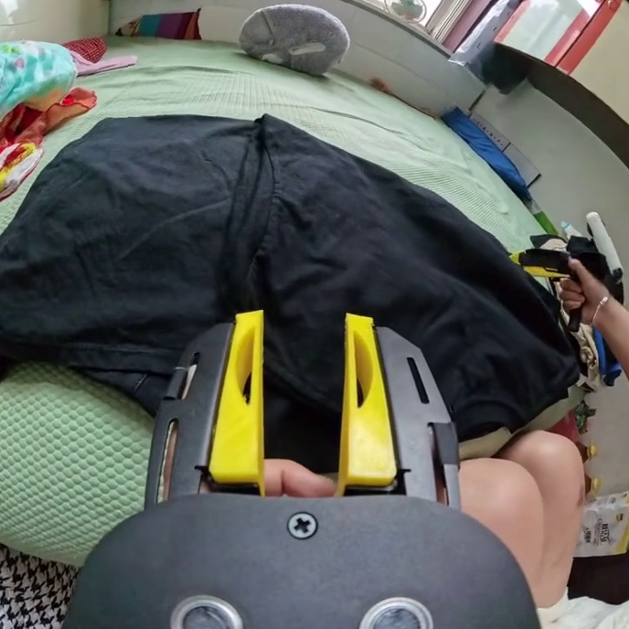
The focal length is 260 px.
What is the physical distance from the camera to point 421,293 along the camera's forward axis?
0.902 ft

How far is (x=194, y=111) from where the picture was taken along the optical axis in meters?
0.338

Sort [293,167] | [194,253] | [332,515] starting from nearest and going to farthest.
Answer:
[332,515] → [194,253] → [293,167]

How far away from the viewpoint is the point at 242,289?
0.674 feet

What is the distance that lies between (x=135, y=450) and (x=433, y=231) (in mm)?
414

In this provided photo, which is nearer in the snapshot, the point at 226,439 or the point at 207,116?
the point at 226,439

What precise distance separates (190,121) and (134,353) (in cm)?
33.7

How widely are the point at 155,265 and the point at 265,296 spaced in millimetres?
95

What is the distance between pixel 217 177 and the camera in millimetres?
248

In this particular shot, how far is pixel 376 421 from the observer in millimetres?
74

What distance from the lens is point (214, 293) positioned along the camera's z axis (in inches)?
7.70

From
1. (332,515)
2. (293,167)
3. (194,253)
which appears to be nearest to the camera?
(332,515)

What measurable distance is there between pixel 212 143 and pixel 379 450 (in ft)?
1.189

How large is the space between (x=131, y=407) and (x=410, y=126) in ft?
3.883

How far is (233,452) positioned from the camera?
63mm

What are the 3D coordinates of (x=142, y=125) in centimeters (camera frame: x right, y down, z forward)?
(-23.2, -26.4, 24.9)

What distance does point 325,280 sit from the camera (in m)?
0.230

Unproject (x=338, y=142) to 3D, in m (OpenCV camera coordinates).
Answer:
(0.049, -0.336, 0.440)

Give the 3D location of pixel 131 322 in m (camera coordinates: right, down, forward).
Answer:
(-0.133, 0.004, 0.158)

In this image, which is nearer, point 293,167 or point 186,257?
point 186,257

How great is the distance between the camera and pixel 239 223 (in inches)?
9.21

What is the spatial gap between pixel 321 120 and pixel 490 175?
3.344 ft

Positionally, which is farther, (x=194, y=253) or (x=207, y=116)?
(x=207, y=116)
